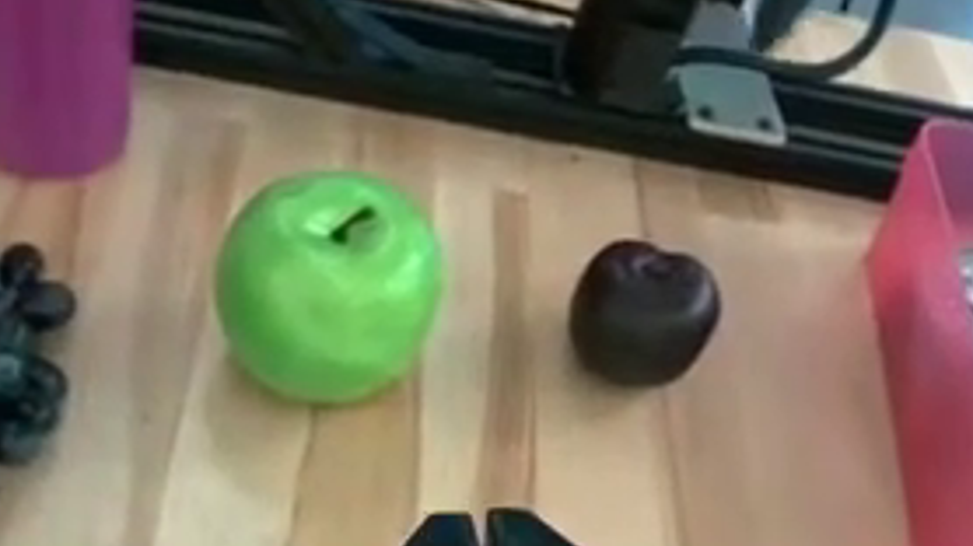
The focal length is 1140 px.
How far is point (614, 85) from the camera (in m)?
0.547
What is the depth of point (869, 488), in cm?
44.7
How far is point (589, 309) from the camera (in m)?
0.439
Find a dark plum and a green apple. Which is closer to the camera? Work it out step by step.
Dark plum: at (642, 313), depth ≈ 42.8 cm
Green apple: at (327, 285), depth ≈ 37.8 cm
Depths: 37.8 < 42.8
Closer to the camera: green apple
